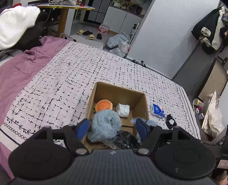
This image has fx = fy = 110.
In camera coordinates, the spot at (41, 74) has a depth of 374 mm.
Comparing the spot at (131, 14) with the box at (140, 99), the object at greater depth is the spot at (131, 14).
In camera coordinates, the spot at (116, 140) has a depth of 241 mm.
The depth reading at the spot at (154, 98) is 505 mm.
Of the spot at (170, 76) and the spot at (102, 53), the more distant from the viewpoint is the spot at (170, 76).
